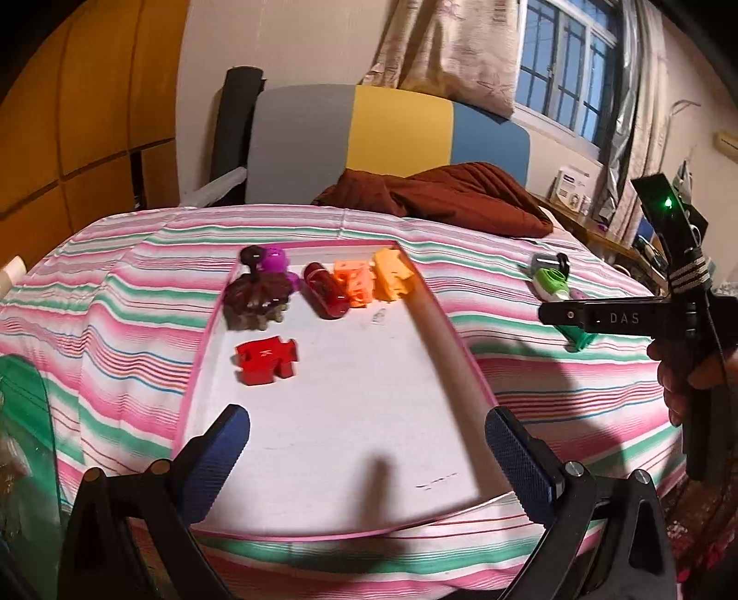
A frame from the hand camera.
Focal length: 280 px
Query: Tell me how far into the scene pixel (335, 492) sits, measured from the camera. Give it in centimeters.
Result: about 14.1 cm
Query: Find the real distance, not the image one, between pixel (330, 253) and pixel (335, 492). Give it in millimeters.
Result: about 265 mm
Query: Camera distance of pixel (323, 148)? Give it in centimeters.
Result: about 88.0 cm
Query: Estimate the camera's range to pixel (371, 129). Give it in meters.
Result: about 0.852 m
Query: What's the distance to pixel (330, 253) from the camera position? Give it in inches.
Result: about 13.1 in
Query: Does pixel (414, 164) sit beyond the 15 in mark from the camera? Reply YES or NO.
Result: YES
